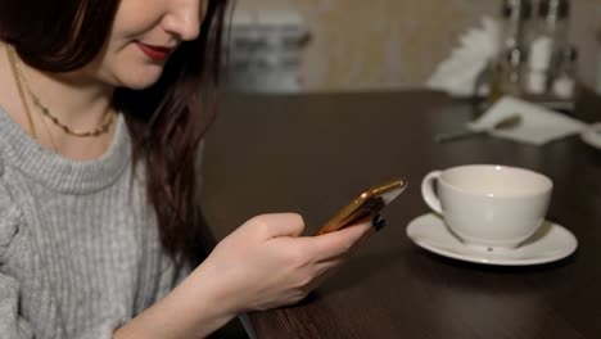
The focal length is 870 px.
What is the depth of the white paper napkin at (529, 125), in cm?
140.6
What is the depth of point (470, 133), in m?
1.39
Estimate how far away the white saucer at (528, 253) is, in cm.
86.4
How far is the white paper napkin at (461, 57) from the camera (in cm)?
167.4
